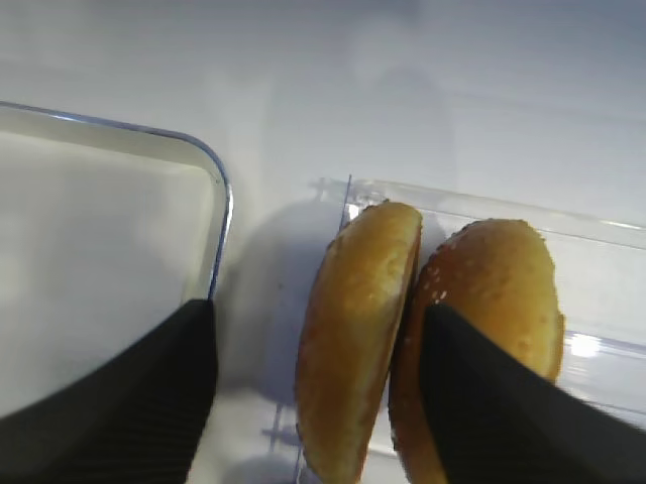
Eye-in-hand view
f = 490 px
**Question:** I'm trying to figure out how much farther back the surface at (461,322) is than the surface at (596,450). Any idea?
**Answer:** 46 mm.

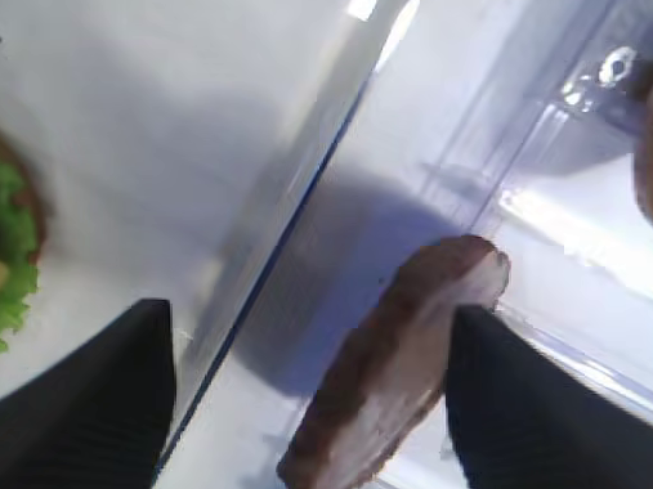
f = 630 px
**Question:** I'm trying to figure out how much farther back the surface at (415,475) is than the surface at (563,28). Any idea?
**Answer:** 48 mm.

